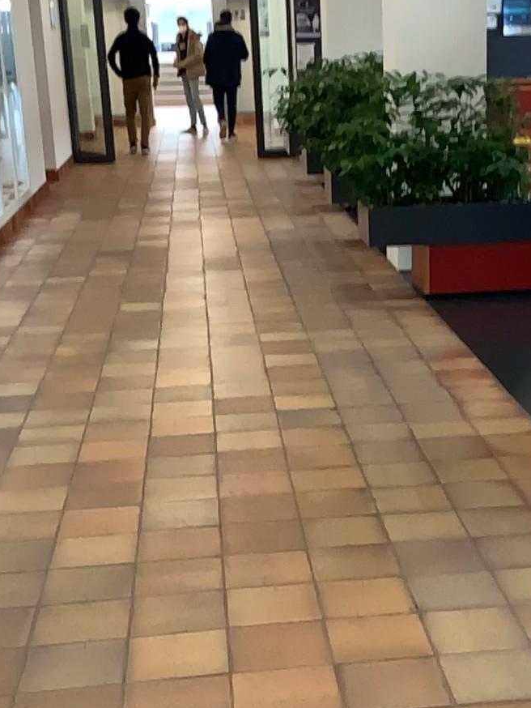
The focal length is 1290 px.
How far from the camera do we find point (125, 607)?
3.49 meters

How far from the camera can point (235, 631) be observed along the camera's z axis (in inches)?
130

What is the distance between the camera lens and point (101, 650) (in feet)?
10.7

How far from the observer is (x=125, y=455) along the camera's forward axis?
474 cm

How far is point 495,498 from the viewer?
418 centimetres

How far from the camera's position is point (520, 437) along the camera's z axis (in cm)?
477

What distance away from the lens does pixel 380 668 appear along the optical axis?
308 centimetres
